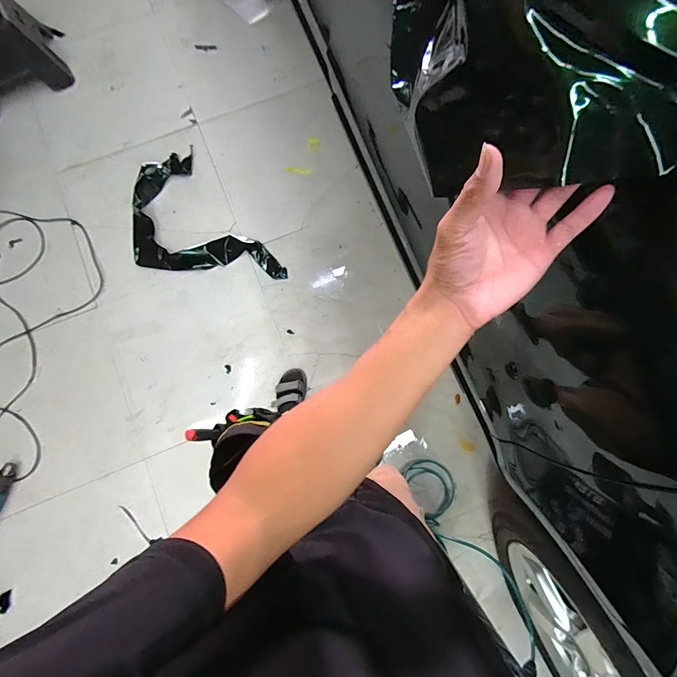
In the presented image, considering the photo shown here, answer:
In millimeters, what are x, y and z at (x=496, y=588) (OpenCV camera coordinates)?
(546, 858, 1213)

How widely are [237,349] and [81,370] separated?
579mm

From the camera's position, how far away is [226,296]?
1.387 m

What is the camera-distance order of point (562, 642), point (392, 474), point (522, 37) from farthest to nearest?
1. point (562, 642)
2. point (392, 474)
3. point (522, 37)

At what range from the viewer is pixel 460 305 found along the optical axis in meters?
0.262

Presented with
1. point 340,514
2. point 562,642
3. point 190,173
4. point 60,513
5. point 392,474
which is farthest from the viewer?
point 190,173

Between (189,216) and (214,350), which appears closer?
(214,350)

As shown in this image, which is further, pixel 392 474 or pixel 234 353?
pixel 234 353

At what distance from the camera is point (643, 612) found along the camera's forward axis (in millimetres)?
587

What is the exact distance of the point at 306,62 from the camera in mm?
1569

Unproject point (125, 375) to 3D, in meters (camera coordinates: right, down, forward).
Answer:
(-0.780, 0.136, 1.347)

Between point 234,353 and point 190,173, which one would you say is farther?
point 190,173

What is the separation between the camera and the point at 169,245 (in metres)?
1.388

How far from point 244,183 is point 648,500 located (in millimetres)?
1552

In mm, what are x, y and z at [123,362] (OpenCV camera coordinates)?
(-793, 90, 1359)

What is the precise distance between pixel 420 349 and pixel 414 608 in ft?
0.672

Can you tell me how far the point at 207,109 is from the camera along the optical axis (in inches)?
60.84

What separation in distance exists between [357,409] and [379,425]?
21 millimetres

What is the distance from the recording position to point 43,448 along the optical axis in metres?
1.296

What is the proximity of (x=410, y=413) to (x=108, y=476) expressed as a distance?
138.9 centimetres

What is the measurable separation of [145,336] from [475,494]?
52.91 inches

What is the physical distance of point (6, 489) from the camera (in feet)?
4.043

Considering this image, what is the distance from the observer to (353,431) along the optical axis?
0.887 ft
